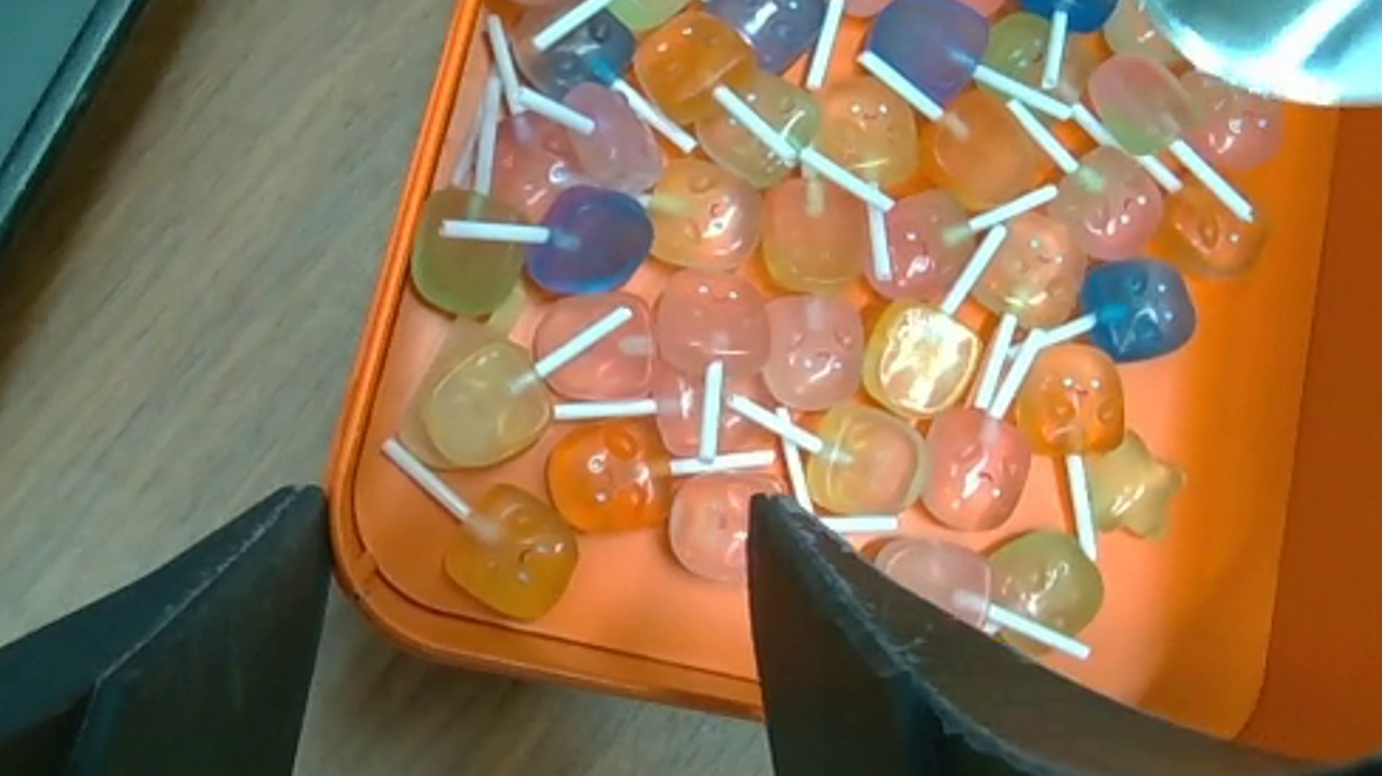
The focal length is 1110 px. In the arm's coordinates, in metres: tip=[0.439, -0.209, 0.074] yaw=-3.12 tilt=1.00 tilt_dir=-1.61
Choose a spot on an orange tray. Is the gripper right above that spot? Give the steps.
Orange tray: at (1301, 615)
Spot straight below the gripper: (524, 514)
Error right in the picture ≈ 0.151 m
Error up in the picture ≈ -0.021 m
Picture right, in the arm's axes = (cos(yaw), sin(yaw)) = (cos(-3.12), sin(-3.12)) = (-1.000, -0.022)
Picture up, in the arm's axes = (-sin(yaw), cos(yaw)) = (0.022, -1.000)
Move = error right × picture right + error up × picture up = 0.151 × (-1.000, -0.022) + (-0.021) × (0.022, -1.000) = (-0.151, 0.018) m
Goal = tip + move = (0.439, -0.209) + (-0.151, 0.018) = (0.288, -0.191) m
Distance to move = √((-0.151)² + 0.018²) = 0.152 m
Lined up (within 0.02 m)? 0.152 ≥ 0.02, so no
